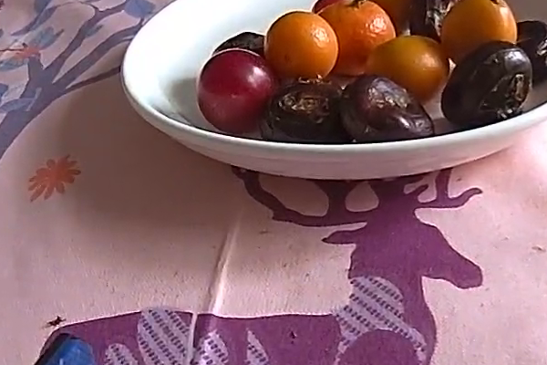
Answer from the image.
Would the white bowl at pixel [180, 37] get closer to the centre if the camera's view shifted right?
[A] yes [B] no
[B] no
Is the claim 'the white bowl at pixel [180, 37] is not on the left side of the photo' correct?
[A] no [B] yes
[A] no
